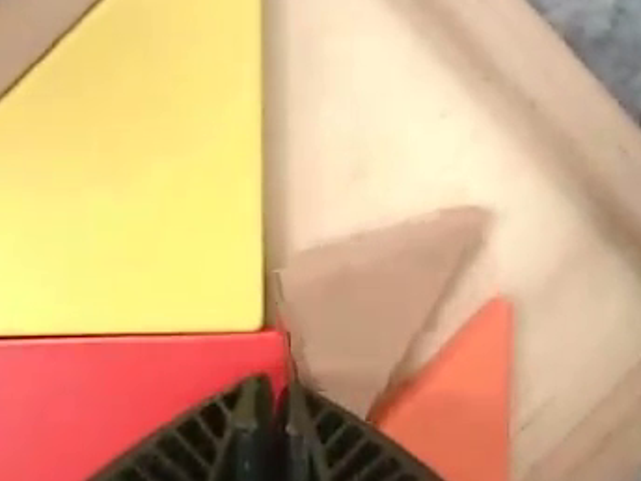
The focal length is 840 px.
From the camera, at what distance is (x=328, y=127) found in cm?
13.6

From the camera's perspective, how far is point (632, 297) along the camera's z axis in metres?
0.142

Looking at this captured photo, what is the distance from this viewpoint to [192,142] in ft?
0.415

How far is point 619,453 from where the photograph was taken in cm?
14.1

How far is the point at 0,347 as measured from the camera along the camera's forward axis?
0.410ft

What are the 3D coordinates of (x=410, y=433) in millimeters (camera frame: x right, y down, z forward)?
(14, 31, 135)

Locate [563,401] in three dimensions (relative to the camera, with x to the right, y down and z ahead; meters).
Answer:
(0.041, 0.027, 0.143)

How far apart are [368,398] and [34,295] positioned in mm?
54

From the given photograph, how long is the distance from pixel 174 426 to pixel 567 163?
0.075 meters

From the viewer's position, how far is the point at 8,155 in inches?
4.88

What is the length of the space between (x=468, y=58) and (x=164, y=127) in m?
0.049

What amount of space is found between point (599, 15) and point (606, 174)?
0.089 ft

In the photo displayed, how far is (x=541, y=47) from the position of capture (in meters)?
0.134

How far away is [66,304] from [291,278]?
0.035 metres

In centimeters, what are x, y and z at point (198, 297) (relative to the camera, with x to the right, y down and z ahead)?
(-1.9, 0.9, 12.8)

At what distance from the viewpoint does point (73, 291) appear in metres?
0.126

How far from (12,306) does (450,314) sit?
69mm

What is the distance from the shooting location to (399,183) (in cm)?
13.8
